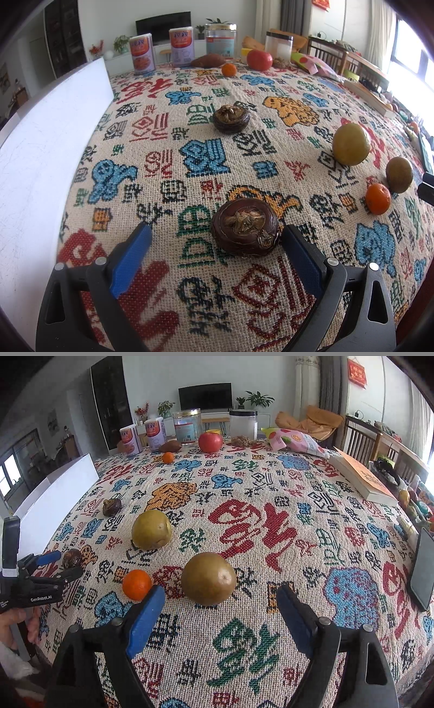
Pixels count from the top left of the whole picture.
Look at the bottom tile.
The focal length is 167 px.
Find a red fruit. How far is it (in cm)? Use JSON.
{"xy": [210, 442], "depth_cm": 38.1}
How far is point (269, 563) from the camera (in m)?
0.18
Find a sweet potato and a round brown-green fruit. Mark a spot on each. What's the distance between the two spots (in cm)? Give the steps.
Sweet potato: pixel (170, 446), depth: about 42.4 cm
Round brown-green fruit: pixel (209, 582), depth: about 12.6 cm
Offset across the image: about 34.7 cm
Depth offset = 42.4 - 12.6 = 29.8 cm
Total distance = sqrt(offset across the image^2 + depth offset^2) = sqrt(34.7^2 + 29.8^2) = 45.7 cm
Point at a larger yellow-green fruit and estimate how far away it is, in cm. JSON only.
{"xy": [151, 529], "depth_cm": 17.3}
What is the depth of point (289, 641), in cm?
12.2
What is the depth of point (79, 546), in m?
0.22
